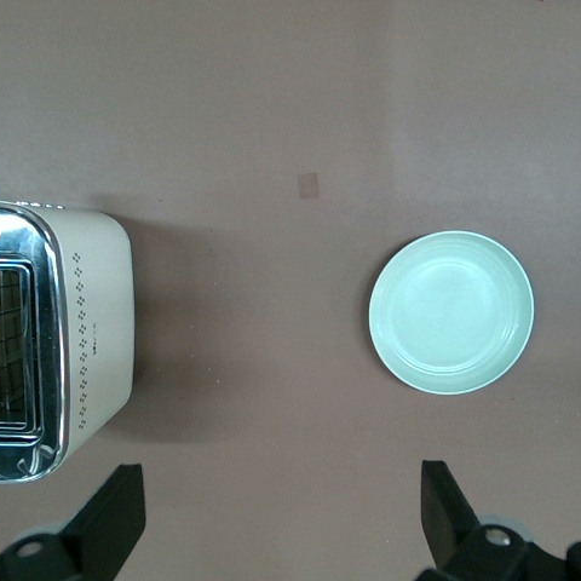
Camera distance of the toaster at <29, 279>? Tell me briefly. -> 38.6 centimetres, roughly.
What left-right and up-down translation of the end effector aligns it with the toaster at <29, 279>, leaving depth alone? Tell me briefly. -> About 22.7 centimetres left and 5.6 centimetres up.
